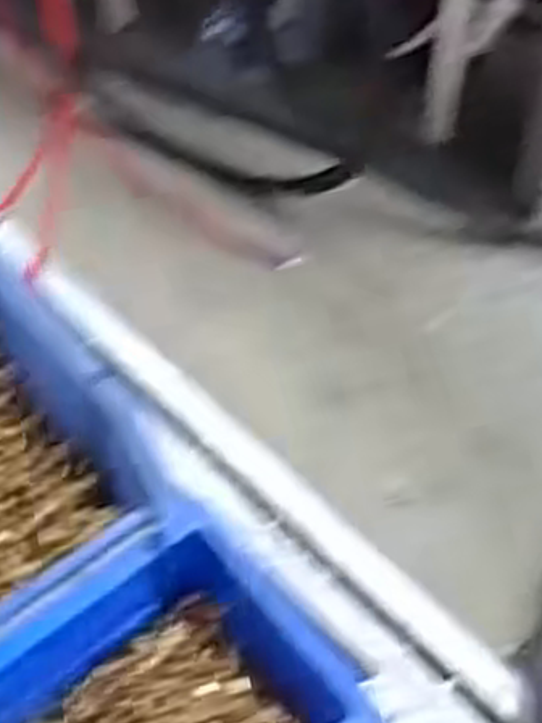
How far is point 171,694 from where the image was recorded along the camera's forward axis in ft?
1.499

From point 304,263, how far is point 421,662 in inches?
8.73

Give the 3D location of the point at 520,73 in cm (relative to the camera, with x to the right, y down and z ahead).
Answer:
(12.9, -15.0, 63.8)

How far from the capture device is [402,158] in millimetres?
719

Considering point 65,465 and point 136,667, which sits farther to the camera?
point 65,465

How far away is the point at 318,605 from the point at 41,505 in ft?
0.418

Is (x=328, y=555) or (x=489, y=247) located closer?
(x=328, y=555)

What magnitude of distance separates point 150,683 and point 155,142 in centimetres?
34.0

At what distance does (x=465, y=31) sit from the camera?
63.4 cm

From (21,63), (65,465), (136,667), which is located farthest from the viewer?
(21,63)

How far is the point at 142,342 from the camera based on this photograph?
60.2cm

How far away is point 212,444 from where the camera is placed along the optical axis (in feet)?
1.893

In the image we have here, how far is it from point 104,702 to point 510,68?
378 mm

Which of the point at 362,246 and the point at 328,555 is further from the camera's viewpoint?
the point at 362,246

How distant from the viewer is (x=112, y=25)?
2.513ft

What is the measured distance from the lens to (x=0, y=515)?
49.8 cm

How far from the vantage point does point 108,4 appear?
748 millimetres

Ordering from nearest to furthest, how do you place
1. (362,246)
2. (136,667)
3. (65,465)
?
(136,667) < (65,465) < (362,246)

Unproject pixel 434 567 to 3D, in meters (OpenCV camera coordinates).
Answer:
(0.069, 0.086, 0.539)

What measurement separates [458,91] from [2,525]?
341mm

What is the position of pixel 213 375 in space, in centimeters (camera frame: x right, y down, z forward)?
(-2.8, 0.6, 59.7)

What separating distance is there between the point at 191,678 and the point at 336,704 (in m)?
0.064

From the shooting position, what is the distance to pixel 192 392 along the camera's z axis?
23.25 inches
